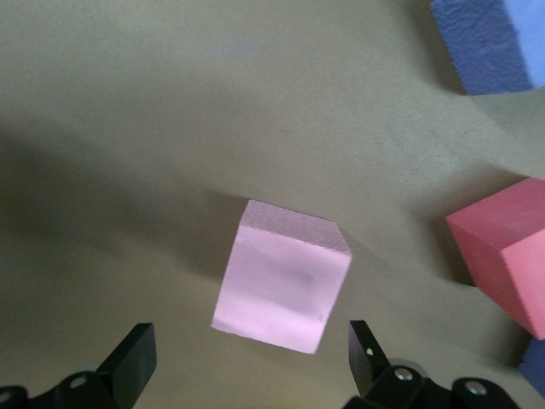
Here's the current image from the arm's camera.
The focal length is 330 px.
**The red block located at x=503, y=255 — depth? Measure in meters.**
0.167 m.

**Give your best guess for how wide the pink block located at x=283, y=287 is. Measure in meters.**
Maybe 0.059 m.

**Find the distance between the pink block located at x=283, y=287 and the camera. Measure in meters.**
Estimated at 0.170 m.

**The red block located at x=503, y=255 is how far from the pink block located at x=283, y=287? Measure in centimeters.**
11.4 cm

